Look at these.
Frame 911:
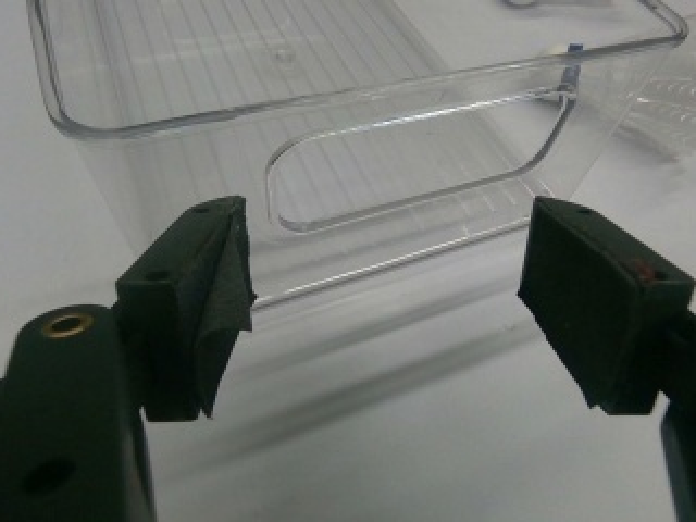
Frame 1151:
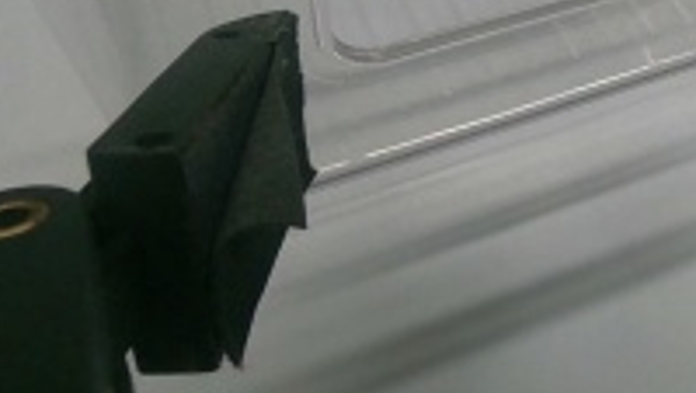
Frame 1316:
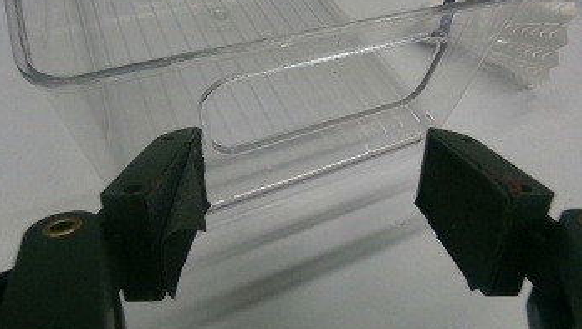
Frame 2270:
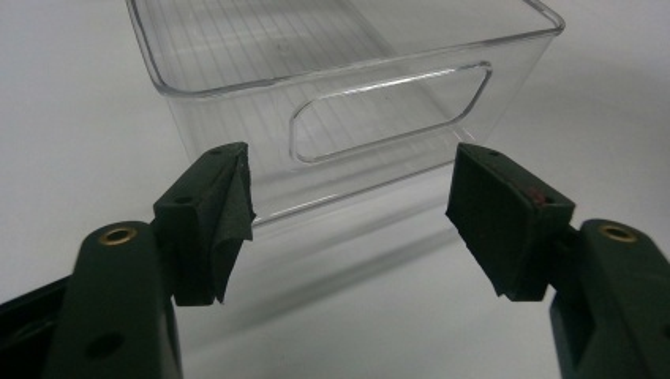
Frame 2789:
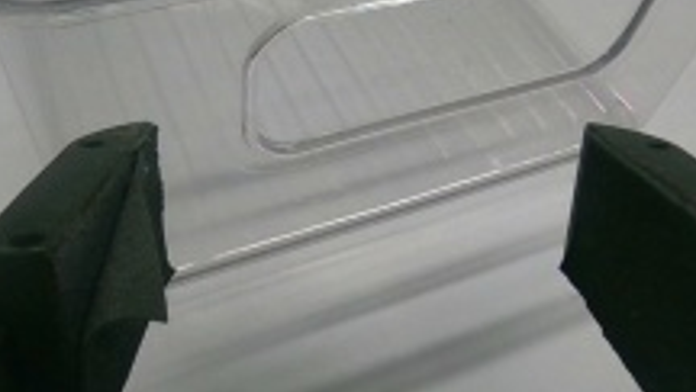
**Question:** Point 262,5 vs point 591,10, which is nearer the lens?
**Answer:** point 262,5

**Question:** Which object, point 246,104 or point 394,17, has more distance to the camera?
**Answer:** point 394,17

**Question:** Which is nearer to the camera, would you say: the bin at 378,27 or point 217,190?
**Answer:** point 217,190

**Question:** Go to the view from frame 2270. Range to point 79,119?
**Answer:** approx. 18 cm

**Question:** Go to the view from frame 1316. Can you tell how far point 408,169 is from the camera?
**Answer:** approx. 18 cm

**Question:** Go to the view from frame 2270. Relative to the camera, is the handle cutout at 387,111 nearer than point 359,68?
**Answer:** no

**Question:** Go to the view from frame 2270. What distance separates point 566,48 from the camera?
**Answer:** approx. 29 cm

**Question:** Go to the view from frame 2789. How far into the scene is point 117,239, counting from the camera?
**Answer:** approx. 9 cm

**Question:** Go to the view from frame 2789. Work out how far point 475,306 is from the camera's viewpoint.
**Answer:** approx. 16 cm

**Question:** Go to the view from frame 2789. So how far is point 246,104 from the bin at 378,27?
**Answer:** approx. 11 cm

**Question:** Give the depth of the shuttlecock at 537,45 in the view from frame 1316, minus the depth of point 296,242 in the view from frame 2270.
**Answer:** 3 cm

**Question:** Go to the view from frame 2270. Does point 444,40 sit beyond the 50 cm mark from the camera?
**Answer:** no

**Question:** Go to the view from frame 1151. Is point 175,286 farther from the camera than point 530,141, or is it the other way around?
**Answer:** point 530,141

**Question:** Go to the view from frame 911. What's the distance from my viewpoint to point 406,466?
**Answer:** approx. 13 cm

